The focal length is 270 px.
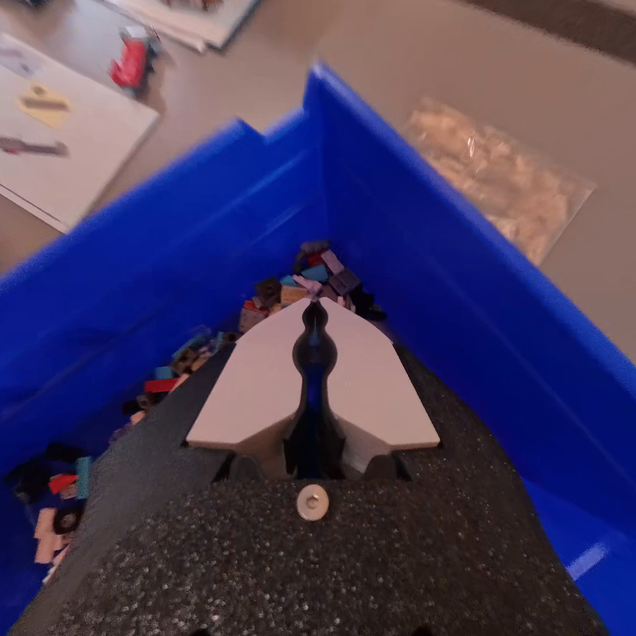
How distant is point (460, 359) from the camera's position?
13.2 cm

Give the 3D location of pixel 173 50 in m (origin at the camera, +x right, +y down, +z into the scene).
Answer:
(-0.127, -0.236, 0.235)

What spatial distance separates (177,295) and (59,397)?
0.290 feet

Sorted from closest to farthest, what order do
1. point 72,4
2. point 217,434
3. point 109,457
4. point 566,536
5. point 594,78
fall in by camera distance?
point 217,434, point 566,536, point 109,457, point 594,78, point 72,4

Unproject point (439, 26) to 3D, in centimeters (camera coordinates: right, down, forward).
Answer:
(9.9, -23.8, 21.8)

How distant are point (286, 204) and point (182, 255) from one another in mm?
56

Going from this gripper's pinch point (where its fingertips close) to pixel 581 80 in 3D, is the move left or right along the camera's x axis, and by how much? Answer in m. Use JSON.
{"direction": "right", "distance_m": 0.199}

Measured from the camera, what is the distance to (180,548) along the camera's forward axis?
0.04 metres

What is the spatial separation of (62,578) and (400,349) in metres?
0.09

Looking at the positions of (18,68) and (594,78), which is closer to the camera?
(594,78)

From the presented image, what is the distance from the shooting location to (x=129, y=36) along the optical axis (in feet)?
0.74

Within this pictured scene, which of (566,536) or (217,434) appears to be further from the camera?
(566,536)

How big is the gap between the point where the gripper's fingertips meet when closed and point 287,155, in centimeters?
6.9

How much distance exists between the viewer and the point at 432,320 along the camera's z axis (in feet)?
0.43

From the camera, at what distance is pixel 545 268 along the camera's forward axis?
17.6cm

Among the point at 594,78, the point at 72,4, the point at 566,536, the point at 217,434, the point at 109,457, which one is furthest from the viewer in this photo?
the point at 72,4

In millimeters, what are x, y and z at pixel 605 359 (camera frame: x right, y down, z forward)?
(76, 11, 71)

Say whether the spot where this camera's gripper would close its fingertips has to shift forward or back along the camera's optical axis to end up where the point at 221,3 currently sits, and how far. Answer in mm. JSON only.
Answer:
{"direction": "forward", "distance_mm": 91}

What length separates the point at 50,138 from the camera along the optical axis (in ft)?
0.75

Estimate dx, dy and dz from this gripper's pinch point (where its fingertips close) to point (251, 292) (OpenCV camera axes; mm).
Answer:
(-43, -9, 34)

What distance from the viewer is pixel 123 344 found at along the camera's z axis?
0.14 metres

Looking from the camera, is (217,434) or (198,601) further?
(217,434)

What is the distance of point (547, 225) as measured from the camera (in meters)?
0.18

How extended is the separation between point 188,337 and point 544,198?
26.0 centimetres

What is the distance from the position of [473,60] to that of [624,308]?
213mm

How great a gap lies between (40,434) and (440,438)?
0.733 feet

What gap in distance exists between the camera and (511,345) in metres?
0.10
